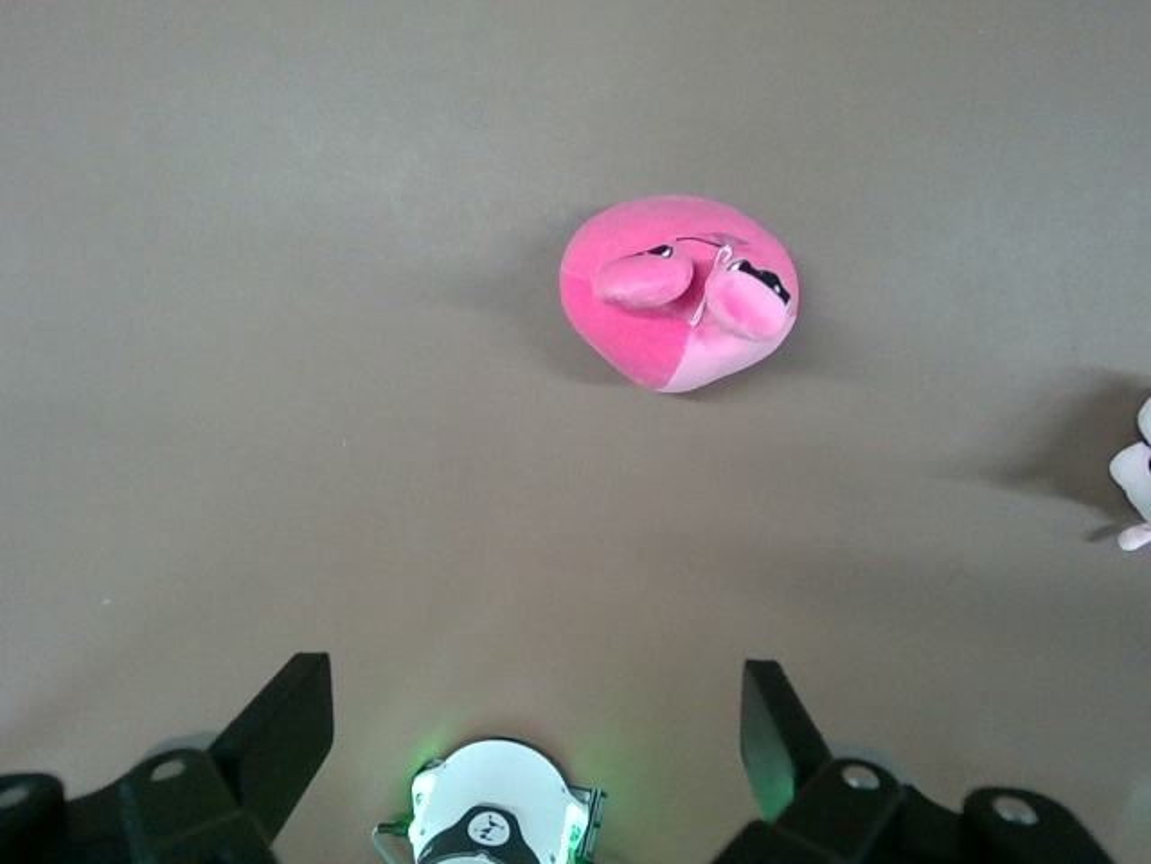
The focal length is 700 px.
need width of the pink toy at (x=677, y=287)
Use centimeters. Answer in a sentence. The span of the pink toy at (x=677, y=287) from edge to edge is 15.9 cm.
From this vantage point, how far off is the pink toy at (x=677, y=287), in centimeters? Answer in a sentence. From where the picture was taken, the pink toy at (x=677, y=287) is about 41.6 cm away.
